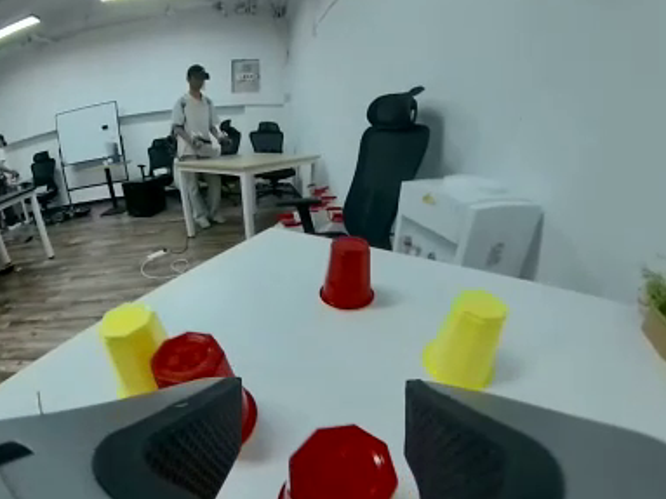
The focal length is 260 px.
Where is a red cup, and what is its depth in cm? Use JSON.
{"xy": [346, 273], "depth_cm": 31.4}
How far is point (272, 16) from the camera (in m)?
3.465
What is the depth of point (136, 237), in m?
2.557
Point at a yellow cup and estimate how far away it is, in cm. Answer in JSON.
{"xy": [131, 341], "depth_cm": 16.3}
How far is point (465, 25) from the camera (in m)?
0.696
